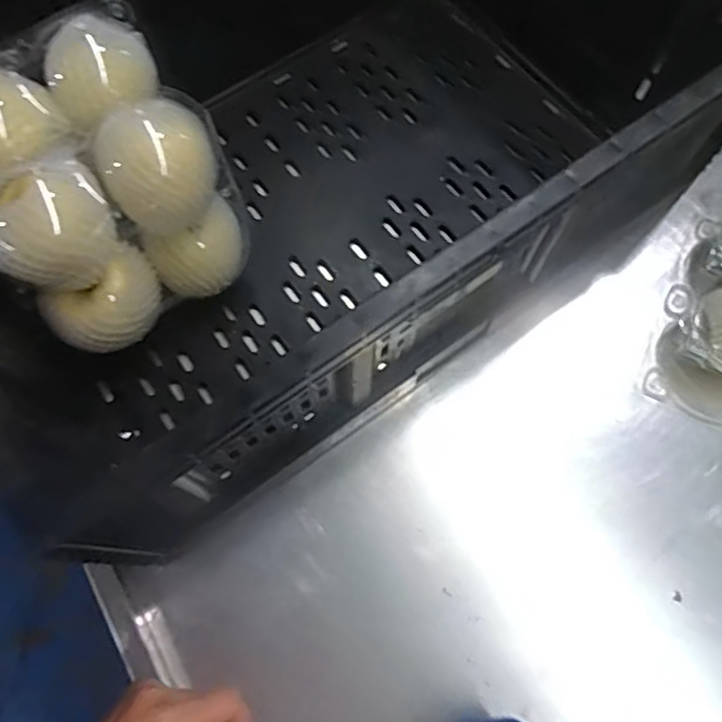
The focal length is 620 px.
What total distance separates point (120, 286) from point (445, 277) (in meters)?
0.273

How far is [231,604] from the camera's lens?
504 mm

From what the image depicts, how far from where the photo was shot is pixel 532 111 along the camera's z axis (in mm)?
642

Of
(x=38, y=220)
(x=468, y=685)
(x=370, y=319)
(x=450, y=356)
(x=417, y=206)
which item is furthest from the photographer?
(x=417, y=206)

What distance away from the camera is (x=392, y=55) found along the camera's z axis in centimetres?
66.1

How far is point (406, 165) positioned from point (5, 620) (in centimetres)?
126.5

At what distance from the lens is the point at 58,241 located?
41.6 cm

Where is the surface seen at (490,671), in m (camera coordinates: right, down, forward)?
(0.095, 0.227, 0.486)

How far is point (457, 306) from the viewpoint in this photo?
475mm

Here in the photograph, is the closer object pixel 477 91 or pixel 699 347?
pixel 699 347

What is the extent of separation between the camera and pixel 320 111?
639 millimetres

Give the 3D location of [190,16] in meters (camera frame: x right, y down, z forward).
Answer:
(-0.161, -0.324, 0.556)

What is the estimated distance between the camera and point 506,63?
658mm

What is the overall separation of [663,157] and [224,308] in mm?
390

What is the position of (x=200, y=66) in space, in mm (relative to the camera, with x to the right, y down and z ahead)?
(-163, -299, 601)

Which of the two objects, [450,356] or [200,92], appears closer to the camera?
[450,356]

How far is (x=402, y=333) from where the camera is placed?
445 mm

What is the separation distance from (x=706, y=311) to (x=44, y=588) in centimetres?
133.1

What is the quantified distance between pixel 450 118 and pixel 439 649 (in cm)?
49.2

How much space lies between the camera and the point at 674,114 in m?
0.379

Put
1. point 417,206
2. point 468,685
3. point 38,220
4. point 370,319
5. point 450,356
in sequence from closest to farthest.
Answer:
1. point 370,319
2. point 38,220
3. point 468,685
4. point 450,356
5. point 417,206

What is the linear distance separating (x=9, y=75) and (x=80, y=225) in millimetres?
132

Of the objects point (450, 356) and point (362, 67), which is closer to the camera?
point (450, 356)
